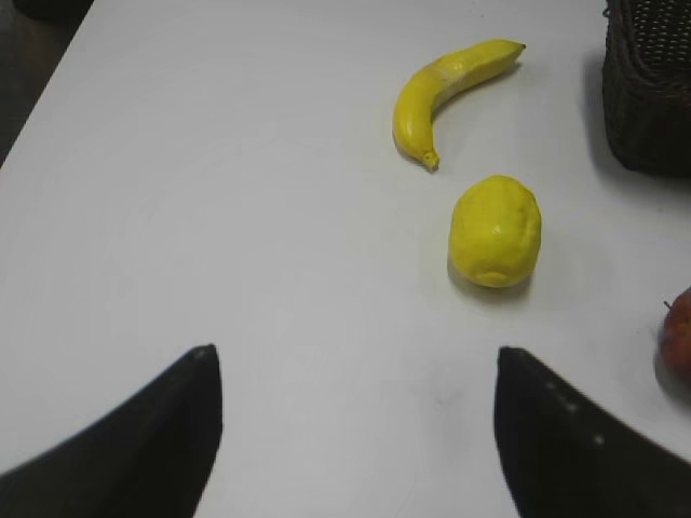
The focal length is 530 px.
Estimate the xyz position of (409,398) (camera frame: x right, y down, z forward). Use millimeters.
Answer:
(39, 96, 323)

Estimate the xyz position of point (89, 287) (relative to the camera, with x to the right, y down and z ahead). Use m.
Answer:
(-0.188, 0.034, 0.393)

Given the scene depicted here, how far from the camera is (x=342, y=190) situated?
43.4cm

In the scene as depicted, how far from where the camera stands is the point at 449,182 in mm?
431

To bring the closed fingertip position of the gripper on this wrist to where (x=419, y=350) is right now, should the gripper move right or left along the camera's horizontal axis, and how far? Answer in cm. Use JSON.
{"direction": "right", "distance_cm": 4.5}

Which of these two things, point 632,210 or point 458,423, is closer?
point 458,423

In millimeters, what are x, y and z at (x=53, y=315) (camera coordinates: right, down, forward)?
(-207, 53, 380)

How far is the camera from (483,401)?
319 millimetres

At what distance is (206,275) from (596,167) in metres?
0.317

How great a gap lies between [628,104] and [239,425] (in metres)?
0.342

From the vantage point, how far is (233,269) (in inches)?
15.50

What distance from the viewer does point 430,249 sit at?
1.282ft

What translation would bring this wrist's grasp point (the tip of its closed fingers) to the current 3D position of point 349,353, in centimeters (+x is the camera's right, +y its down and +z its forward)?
(0.0, 4.1, 22.5)

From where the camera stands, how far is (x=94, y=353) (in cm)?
36.0

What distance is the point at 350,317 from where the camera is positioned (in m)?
0.362

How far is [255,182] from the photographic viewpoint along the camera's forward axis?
17.52 inches

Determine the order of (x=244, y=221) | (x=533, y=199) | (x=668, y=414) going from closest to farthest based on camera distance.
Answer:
(x=668, y=414) → (x=533, y=199) → (x=244, y=221)

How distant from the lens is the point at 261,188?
0.441 meters

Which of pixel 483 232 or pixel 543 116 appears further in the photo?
pixel 543 116

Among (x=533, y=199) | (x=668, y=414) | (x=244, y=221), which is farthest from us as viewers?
(x=244, y=221)

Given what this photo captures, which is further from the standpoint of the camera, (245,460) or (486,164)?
(486,164)

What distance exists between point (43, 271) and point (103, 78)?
0.238m

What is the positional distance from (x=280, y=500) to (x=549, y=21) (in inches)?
20.86

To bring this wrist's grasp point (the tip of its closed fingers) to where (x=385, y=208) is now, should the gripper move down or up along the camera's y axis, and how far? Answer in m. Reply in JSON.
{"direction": "up", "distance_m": 0.057}

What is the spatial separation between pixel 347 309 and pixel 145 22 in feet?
1.449

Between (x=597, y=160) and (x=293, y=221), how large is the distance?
252 mm

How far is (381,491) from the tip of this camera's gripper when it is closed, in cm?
20.3
